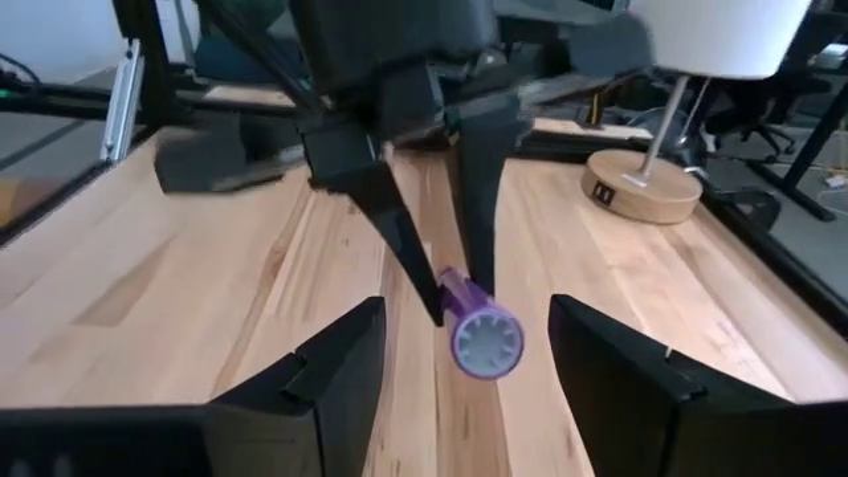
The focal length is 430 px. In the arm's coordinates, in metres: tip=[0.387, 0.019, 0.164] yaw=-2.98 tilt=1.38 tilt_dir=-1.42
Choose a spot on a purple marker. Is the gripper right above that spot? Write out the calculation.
Purple marker: at (486, 335)
Where the gripper would land: (475, 311)
Error right in the picture ≈ 0.002 m
Error up in the picture ≈ -0.005 m
Picture right, in the arm's axes = (cos(yaw), sin(yaw)) = (cos(-2.98), sin(-2.98)) = (-0.987, -0.161)
Picture up, in the arm's axes = (-sin(yaw), cos(yaw)) = (0.161, -0.987)
Move = error right × picture right + error up × picture up = 0.002 × (-0.987, -0.161) + (-0.005) × (0.161, -0.987) = (-0.003, 0.005) m
New position = tip + move = (0.387, 0.019) + (-0.003, 0.005) = (0.384, 0.024) m
Length of the move = √((-0.003)² + 0.005²) = 0.006 m
Lined up (within 0.02 m)? 0.006 < 0.02, so yes
